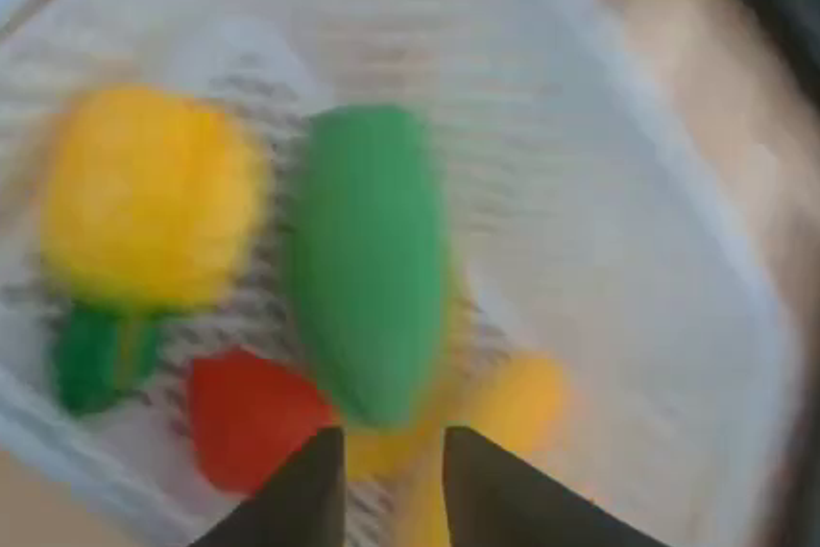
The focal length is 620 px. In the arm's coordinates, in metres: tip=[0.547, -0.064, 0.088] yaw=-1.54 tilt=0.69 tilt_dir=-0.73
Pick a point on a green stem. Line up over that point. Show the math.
Green stem: at (87, 359)
Where the gripper would land: (260, 434)
Error right in the image: about -0.043 m
Error up in the image: about 0.018 m
Image right, in the arm's axes = (cos(yaw), sin(yaw)) = (cos(-1.54), sin(-1.54)) = (0.031, -1.000)
Image up, in the arm's axes = (-sin(yaw), cos(yaw)) = (1.000, 0.031)
Move = error right * image right + error up * image up = -0.043 * (0.031, -1.000) + 0.018 * (1.000, 0.031) = (0.017, 0.044) m
New position = tip + move = (0.547, -0.064) + (0.017, 0.044) = (0.564, -0.020) m
Length of the move = sqrt(0.017^2 + 0.044^2) = 0.047 m
Lined up to begin with (within 0.02 m)? 0.047 >= 0.02, so no
